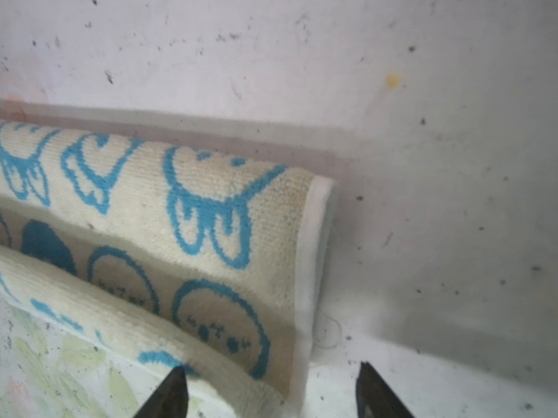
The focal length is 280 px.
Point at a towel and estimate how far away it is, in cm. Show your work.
Position in the image: (191, 233)
Endpoints: (78, 334), (186, 147)
Span in the image = sqrt((186 - 78)^2 + (334 - 147)^2) = 216 px
Actual span ≈ 9.1 cm
Depth = focal length * actual span / span in the image = 280 * 9.1 / 216 = 11.8 cm
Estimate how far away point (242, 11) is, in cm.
10.2
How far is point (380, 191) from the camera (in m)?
0.10
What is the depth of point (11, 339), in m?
0.24
